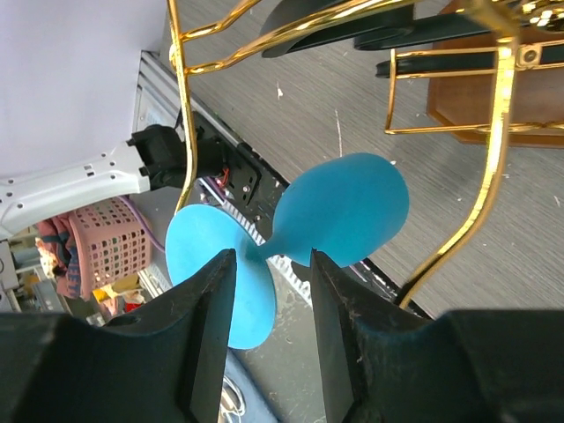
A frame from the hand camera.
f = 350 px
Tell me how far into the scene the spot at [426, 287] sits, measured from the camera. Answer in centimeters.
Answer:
38.7 centimeters
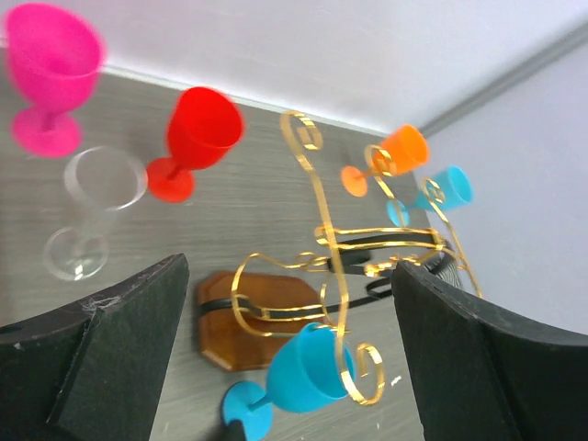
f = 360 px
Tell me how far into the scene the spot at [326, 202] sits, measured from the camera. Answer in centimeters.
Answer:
73.1 centimeters
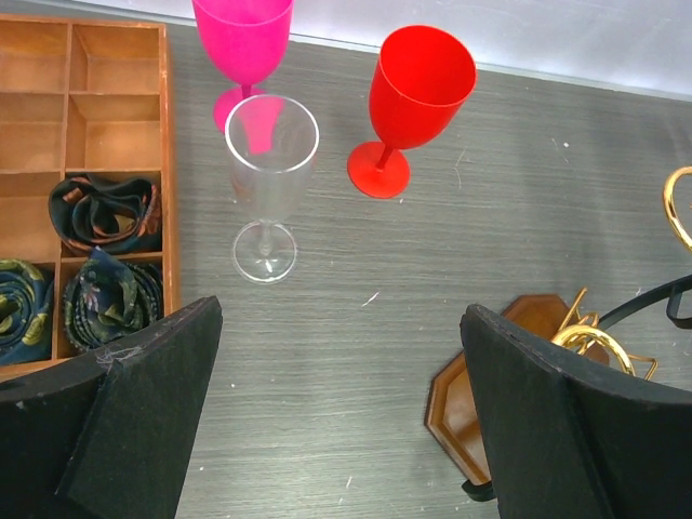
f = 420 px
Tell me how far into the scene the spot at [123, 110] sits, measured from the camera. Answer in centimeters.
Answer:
43.1 centimeters
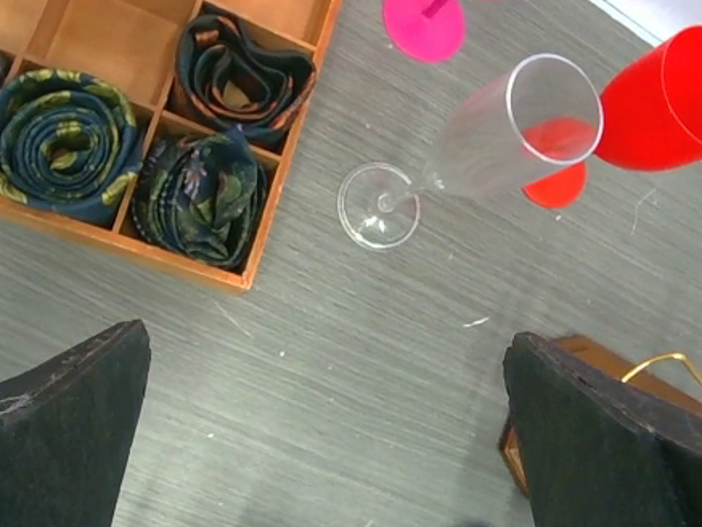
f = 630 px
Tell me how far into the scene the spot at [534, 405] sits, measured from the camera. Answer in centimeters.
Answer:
13.0 centimeters
